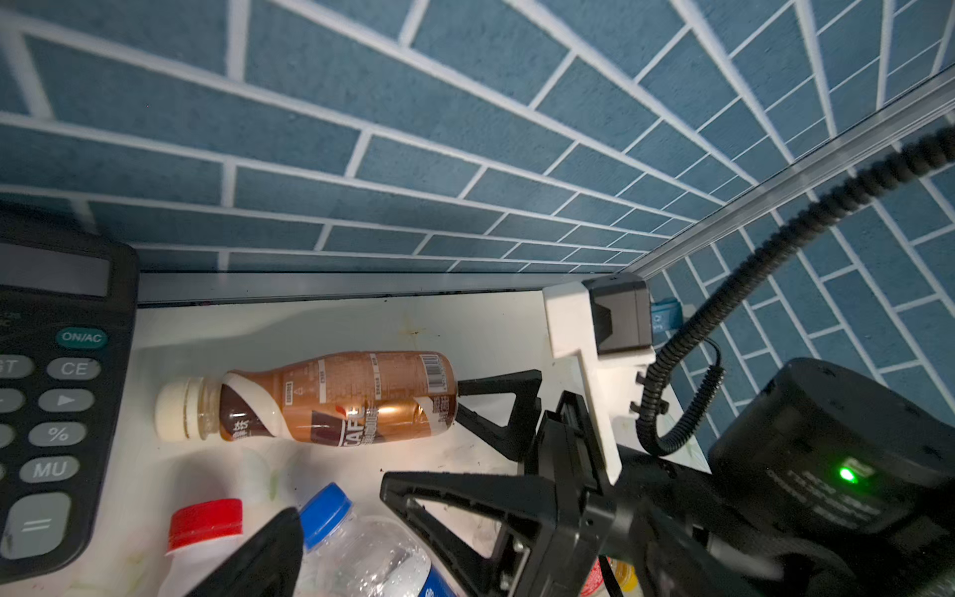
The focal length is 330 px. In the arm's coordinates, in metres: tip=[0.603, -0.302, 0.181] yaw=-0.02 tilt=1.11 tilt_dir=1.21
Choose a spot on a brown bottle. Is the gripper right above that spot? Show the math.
Brown bottle: at (346, 399)
Spot straight below the gripper: (332, 533)
Error right in the image ≈ -0.009 m, after correcting for the viewing angle (in raw pixels, the point is right of the landing spot)
Error up in the image ≈ 0.064 m
Image right, in the arm's axes = (cos(yaw), sin(yaw)) = (cos(-0.02), sin(-0.02)) = (1.000, -0.020)
Image up, in the arm's axes = (-sin(yaw), cos(yaw)) = (0.020, 1.000)
Move = error right × image right + error up × image up = -0.009 × (1.000, -0.020) + 0.064 × (0.020, 1.000) = (-0.008, 0.064) m
Target = tip + move = (0.603, -0.302) + (-0.008, 0.064) = (0.595, -0.238) m
Distance to move = √((-0.008)² + 0.064²) = 0.064 m
Lined up (within 0.02 m)? 0.064 ≥ 0.02, so no
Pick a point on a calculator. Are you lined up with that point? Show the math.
Calculator: at (67, 274)
Spot straight below the gripper: (332, 533)
Error right in the image ≈ -0.149 m
Error up in the image ≈ 0.105 m
Image right, in the arm's axes = (cos(yaw), sin(yaw)) = (cos(-0.02), sin(-0.02)) = (1.000, -0.020)
Image up, in the arm's axes = (-sin(yaw), cos(yaw)) = (0.020, 1.000)
Move = error right × image right + error up × image up = -0.149 × (1.000, -0.020) + 0.105 × (0.020, 1.000) = (-0.147, 0.108) m
Target = tip + move = (0.603, -0.302) + (-0.147, 0.108) = (0.456, -0.194) m
Distance to move = √((-0.147)² + 0.108²) = 0.182 m
Lined up (within 0.02 m)? 0.182 ≥ 0.02, so no
